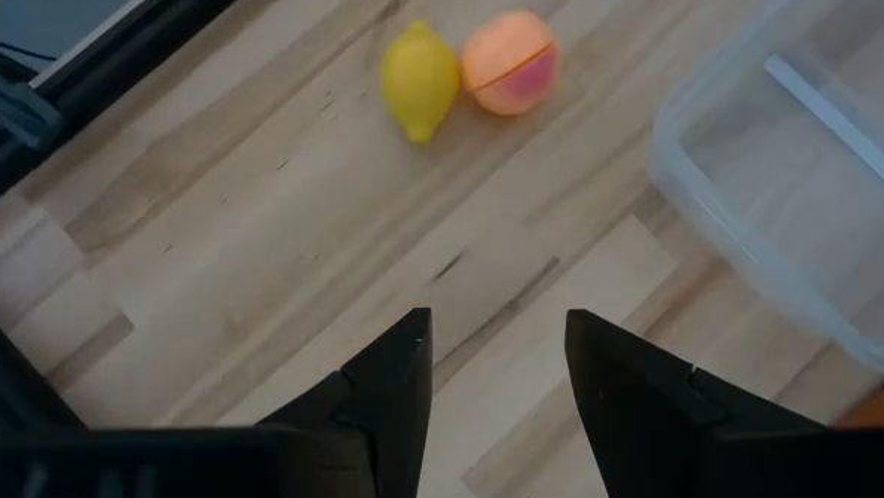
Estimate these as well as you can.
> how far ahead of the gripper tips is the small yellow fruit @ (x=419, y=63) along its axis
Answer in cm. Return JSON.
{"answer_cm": 16.6}
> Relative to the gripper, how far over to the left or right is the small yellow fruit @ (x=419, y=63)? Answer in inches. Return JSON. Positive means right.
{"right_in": -1.2}
